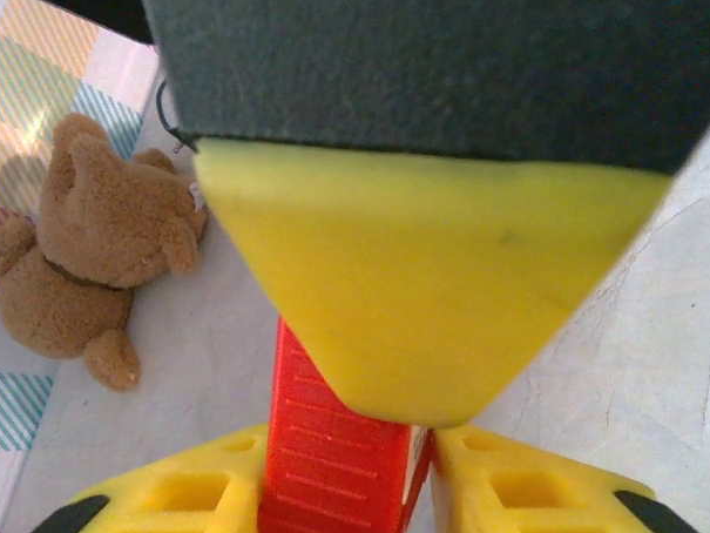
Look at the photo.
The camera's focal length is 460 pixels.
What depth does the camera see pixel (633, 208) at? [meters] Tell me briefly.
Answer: Its depth is about 0.030 metres.
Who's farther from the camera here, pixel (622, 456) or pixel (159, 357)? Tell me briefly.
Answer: Pixel (159, 357) is deeper.
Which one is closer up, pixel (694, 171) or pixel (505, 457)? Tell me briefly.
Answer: The nearer one is pixel (505, 457).
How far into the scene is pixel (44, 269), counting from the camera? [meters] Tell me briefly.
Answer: It's 0.429 metres away.
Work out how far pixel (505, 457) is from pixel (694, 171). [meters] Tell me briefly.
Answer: 0.239 metres or so.
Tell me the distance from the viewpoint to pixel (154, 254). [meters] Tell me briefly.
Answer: It's about 0.410 metres away.
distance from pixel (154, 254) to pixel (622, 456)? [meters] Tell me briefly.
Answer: About 0.377 metres.
